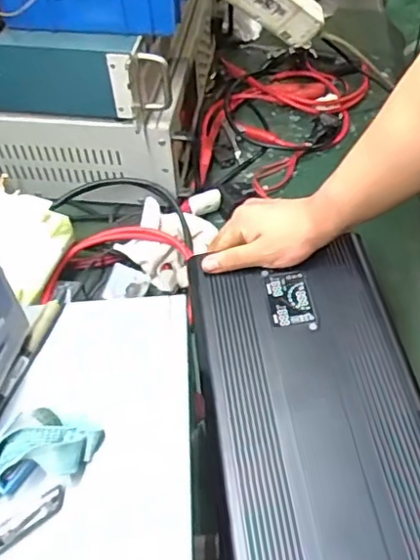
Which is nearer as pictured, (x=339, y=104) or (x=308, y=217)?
(x=308, y=217)

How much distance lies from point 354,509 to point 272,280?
22.0 cm

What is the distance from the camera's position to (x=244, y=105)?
920 millimetres

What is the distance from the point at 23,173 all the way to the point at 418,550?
2.084 feet

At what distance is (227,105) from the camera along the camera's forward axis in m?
0.91

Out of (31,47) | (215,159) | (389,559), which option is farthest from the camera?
(215,159)

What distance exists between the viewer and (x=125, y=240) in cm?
70.0

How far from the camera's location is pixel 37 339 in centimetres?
41.1

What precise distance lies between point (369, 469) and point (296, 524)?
0.227 feet

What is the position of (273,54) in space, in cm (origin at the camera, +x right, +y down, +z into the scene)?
(11.0, -39.6, 98.3)

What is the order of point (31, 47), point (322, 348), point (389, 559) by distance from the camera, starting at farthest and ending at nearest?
point (31, 47) → point (322, 348) → point (389, 559)

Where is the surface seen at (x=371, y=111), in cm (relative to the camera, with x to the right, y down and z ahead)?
(26.5, -27.5, 91.5)

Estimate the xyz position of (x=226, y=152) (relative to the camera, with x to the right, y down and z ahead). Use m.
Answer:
(0.024, -0.188, 0.846)

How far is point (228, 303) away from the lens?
0.55 meters

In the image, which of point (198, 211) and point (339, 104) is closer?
point (198, 211)

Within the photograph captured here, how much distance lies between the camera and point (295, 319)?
53.7cm

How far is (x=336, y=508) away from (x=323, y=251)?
0.24 m

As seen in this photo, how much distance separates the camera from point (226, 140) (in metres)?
0.88

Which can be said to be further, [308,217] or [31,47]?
[31,47]

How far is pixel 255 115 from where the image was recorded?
3.069 feet

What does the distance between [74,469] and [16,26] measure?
1.671ft

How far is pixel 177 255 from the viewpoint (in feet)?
2.36

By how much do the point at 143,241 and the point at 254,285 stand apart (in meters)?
0.19
